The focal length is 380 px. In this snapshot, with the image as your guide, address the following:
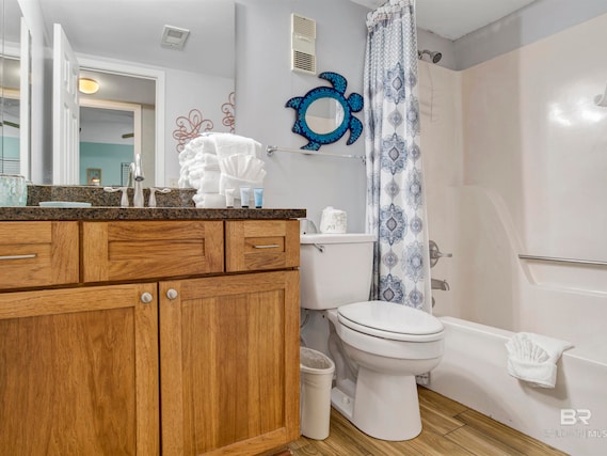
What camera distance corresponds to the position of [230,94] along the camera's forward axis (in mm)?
1812

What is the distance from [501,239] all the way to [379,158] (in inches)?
38.2

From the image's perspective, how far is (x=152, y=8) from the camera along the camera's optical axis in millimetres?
1661

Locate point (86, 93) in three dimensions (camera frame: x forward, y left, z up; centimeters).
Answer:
(155, 91, 56)

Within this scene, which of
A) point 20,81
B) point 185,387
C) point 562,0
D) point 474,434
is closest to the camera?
point 185,387

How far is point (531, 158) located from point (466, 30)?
1019mm

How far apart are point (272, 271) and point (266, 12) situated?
4.58 ft

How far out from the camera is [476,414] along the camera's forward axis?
1.74 m

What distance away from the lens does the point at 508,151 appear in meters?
2.41

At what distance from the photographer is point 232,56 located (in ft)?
5.97

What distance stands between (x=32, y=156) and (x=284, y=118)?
112 centimetres

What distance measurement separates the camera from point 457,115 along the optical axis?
8.74 feet

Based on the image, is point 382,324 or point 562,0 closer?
point 382,324

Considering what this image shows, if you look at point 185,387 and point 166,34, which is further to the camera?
point 166,34

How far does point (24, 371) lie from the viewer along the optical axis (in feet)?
2.91

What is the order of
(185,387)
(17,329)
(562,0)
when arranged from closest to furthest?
1. (17,329)
2. (185,387)
3. (562,0)

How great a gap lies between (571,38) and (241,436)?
255 centimetres

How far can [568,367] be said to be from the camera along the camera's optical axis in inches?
58.4

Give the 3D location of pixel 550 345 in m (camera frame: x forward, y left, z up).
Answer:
(1.54, -0.98, -0.47)

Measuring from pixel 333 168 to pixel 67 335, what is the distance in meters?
1.54

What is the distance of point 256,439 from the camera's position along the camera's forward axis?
48.3 inches

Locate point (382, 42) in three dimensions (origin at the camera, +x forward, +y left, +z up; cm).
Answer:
(209, -43, 101)
